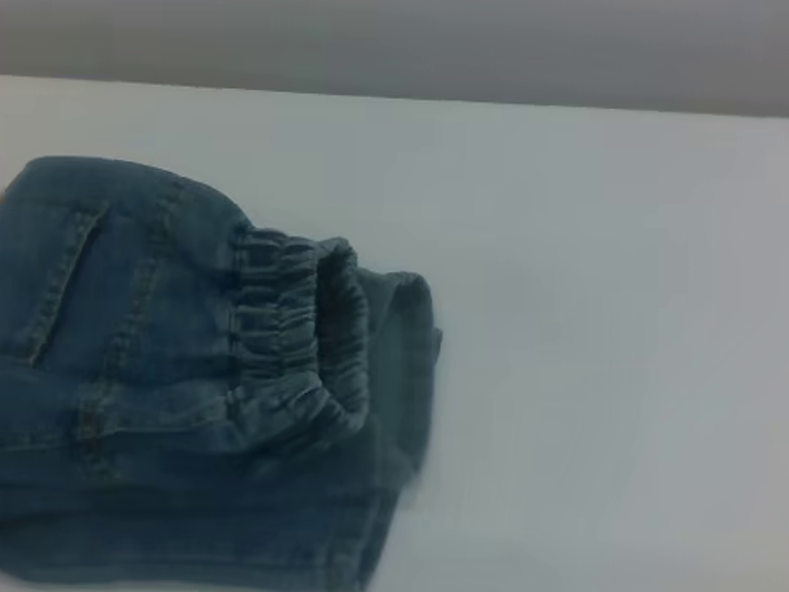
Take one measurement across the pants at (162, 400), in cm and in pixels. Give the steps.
Real size ≈ 18.5 cm
Edges: (91, 582), (239, 209)
Size in the image = √((239 - 91)² + (582 - 209)²) = 401 px
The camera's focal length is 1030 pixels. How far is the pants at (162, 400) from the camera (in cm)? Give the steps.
Distance = focal length · real size / size in the image = 1030 · 18.5 / 401 = 47.5 cm
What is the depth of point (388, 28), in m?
0.776
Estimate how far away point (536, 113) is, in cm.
73.5
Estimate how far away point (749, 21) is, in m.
0.726
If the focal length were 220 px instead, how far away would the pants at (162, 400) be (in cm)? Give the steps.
Distance = focal length · real size / size in the image = 220 · 18.5 / 401 = 10.1 cm
